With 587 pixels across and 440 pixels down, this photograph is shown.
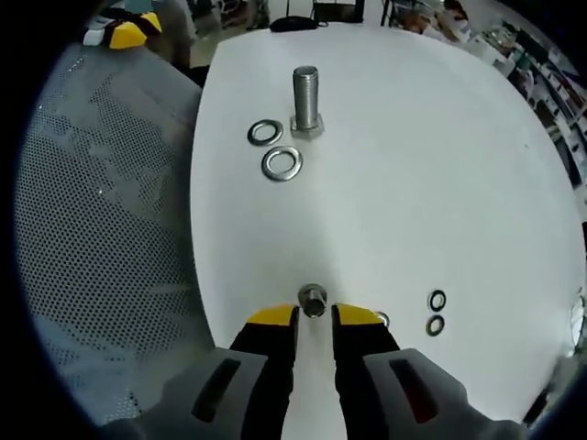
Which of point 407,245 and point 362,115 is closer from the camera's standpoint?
point 407,245

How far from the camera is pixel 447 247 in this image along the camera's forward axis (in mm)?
140

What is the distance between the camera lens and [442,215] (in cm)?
14.9

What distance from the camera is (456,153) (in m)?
0.17

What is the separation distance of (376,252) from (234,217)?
0.12m

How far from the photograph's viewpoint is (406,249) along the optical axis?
141 mm

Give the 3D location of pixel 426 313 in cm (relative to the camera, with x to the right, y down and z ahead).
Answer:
(10.0, 7.8, 12.5)

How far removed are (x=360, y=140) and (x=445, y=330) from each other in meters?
0.20

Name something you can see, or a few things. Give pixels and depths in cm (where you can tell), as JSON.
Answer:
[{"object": "small washer", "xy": [384, 319]}, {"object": "white counter", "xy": [413, 166], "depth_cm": 16.4}]

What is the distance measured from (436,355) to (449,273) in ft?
0.25

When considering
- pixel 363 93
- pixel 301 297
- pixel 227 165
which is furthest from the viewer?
pixel 363 93

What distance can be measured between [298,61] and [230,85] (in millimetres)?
110

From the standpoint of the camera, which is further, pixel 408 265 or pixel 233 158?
pixel 233 158

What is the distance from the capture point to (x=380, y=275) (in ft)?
0.45

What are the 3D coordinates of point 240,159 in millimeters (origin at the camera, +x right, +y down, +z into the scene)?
(-62, -56, 170)

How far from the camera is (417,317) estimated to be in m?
0.12

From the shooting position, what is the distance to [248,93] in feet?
0.67

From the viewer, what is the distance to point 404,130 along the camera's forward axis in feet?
0.58
